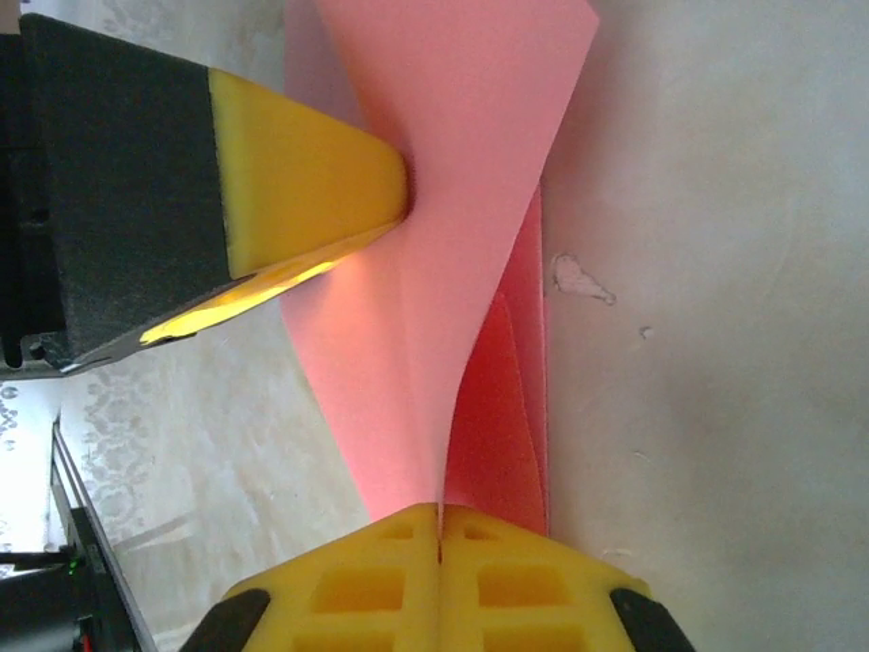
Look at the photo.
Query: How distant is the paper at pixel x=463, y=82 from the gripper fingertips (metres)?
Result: That's about 0.083 m.
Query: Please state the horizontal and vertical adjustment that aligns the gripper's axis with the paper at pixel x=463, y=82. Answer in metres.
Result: Shift 0.005 m right and 0.071 m up.
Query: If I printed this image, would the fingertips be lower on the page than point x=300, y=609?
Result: No.
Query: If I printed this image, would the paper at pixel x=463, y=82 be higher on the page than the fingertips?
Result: Yes.
